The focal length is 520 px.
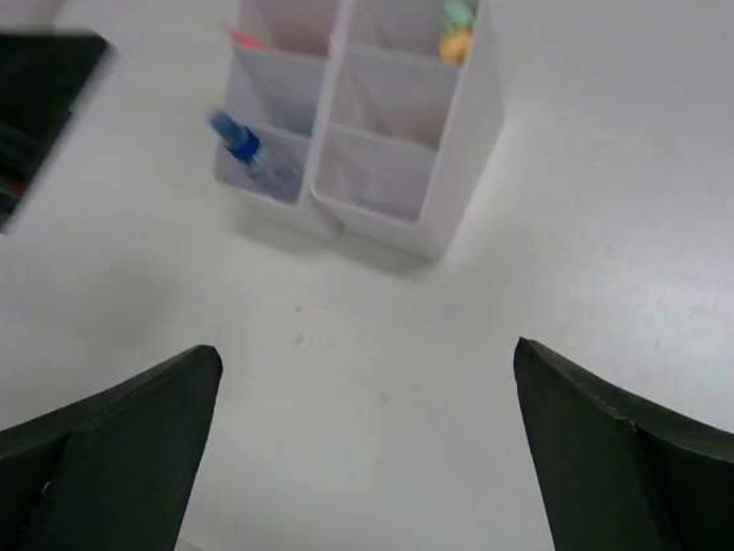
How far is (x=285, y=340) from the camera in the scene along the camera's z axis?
0.435 m

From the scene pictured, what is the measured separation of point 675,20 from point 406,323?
322 millimetres

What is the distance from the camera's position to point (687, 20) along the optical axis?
399mm

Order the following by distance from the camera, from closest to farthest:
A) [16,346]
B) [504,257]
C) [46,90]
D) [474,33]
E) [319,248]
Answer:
[46,90] < [474,33] < [504,257] < [319,248] < [16,346]

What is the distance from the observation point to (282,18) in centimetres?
41.2

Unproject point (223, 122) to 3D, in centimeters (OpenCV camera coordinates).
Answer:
(-9.7, -10.4, 35.6)

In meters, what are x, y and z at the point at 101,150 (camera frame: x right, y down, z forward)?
(-0.302, -0.142, 0.596)

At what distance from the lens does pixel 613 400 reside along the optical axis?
0.093 metres

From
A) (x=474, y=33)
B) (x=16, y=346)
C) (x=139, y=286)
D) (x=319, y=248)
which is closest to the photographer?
(x=474, y=33)

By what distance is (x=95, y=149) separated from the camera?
59.9 cm

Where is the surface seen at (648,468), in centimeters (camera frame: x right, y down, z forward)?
(4.1, 2.8, 7.2)

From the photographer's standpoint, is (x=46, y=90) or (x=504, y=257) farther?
(x=504, y=257)

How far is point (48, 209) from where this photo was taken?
1.955 feet

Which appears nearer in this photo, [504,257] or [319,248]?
[504,257]

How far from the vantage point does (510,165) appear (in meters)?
0.413

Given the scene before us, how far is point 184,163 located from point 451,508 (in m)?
0.417

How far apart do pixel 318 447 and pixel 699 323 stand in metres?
0.284

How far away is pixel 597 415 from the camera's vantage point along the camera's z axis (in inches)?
3.51

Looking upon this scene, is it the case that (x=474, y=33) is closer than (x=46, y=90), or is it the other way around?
(x=46, y=90)

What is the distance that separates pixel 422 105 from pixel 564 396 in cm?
31.0

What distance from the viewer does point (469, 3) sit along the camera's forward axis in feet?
1.078

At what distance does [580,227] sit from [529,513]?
204mm

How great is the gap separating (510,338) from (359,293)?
126mm
